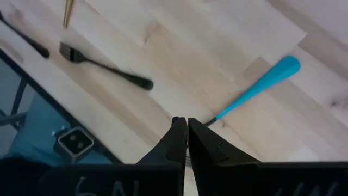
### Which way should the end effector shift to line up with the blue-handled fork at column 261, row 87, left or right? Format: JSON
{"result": "right"}

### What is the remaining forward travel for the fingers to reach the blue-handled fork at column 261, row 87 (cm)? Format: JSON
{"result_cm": 10.1}

